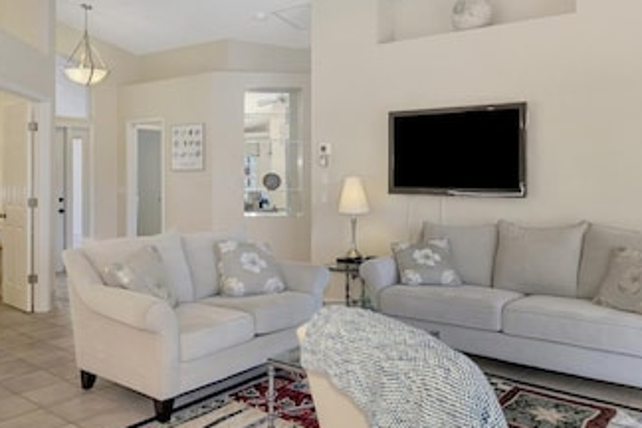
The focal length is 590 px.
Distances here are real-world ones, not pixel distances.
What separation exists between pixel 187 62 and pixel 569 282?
18.6 ft

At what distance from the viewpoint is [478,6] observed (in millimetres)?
5010

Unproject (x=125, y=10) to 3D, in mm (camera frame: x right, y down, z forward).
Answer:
(-2384, -2482, 6846)

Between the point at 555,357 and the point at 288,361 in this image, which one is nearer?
the point at 288,361

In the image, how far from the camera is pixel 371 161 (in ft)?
18.5

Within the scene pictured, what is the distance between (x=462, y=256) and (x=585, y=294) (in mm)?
879

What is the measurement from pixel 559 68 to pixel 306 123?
138 inches

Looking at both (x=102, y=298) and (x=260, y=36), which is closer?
(x=102, y=298)

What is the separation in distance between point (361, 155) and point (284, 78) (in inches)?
89.7

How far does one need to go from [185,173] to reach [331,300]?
9.32ft

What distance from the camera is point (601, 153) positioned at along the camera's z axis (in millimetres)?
4493

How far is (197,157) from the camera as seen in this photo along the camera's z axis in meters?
7.59

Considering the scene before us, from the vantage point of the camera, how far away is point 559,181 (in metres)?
4.68

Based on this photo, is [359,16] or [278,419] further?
[359,16]

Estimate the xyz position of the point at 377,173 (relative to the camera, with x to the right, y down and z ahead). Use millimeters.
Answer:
(516, -402, 5619)

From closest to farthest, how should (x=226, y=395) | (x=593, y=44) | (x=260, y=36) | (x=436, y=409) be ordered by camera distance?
1. (x=436, y=409)
2. (x=226, y=395)
3. (x=593, y=44)
4. (x=260, y=36)

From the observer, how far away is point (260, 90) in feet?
24.4

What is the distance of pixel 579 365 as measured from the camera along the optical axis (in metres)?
3.76

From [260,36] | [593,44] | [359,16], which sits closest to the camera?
[593,44]

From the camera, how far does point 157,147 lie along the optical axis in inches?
349

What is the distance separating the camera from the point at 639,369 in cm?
356

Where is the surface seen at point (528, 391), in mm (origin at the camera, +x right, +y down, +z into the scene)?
(1250, 1066, 3839)

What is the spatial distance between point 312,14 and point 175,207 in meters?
3.38
